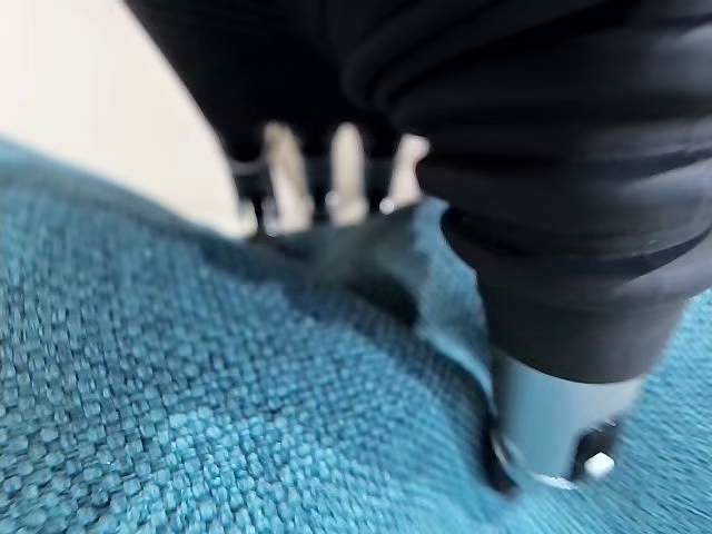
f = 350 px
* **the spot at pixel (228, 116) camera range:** 10.8 cm
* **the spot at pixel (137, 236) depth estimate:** 8.7 cm
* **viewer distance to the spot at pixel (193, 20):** 7.3 cm
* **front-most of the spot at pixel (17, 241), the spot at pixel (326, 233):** the spot at pixel (17, 241)
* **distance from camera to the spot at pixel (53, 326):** 7.0 cm
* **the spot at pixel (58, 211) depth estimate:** 8.2 cm
